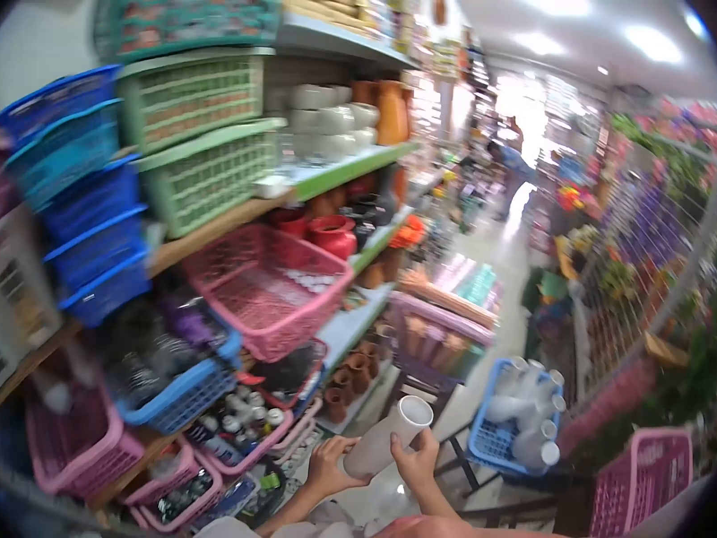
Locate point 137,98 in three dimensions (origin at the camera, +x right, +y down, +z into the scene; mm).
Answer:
(-285, -223, 215)

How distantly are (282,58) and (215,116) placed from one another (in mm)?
850

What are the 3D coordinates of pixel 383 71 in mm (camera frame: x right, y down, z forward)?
(126, -912, 1028)

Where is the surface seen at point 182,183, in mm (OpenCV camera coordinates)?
(-249, -122, 319)

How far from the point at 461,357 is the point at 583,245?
1358 mm

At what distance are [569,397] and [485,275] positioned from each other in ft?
2.55

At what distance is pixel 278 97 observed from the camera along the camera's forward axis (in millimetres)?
793

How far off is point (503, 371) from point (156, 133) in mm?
1176

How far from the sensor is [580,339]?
1066mm

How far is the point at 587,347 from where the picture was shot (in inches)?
38.59

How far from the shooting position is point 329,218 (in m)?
0.85

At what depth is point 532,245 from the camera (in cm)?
315.6

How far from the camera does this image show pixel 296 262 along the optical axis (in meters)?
0.85

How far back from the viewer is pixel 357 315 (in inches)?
49.61

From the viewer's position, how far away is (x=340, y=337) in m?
1.18

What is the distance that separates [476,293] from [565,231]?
1.45 meters

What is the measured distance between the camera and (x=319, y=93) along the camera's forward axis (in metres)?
0.78

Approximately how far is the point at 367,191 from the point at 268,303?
0.63m
